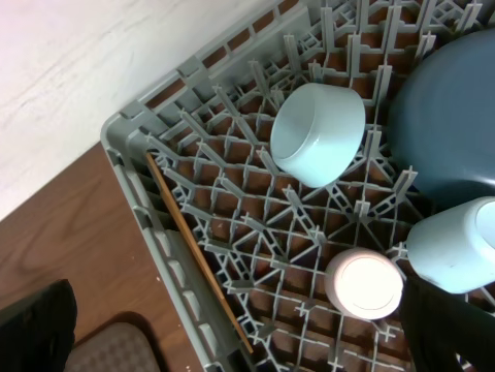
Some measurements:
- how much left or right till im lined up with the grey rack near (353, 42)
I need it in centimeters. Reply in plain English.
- 13.9 centimeters to the right or so.
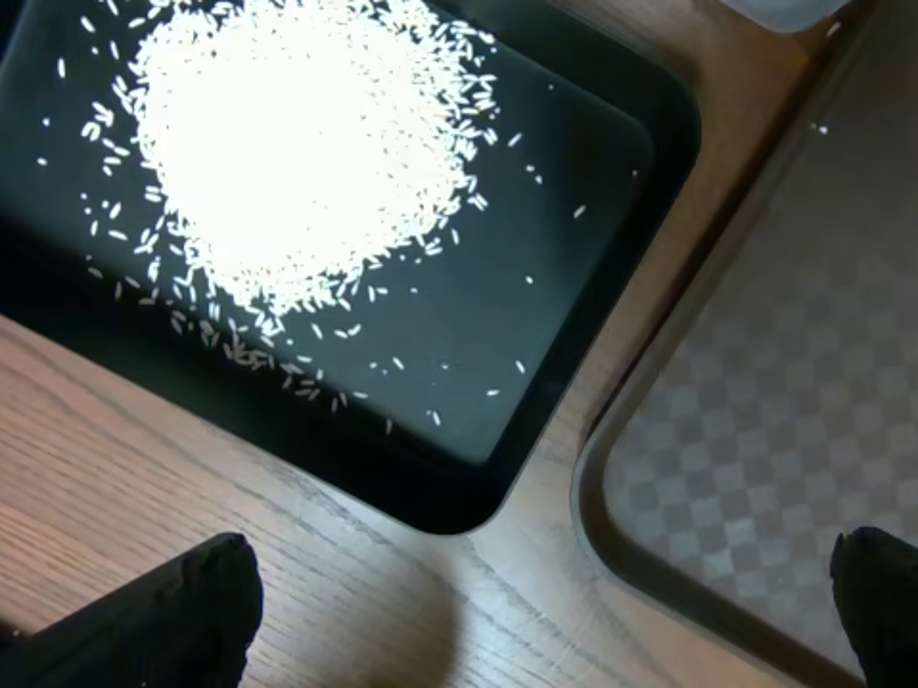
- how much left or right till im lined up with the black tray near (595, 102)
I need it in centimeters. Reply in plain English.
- 2.1 centimeters to the right or so.
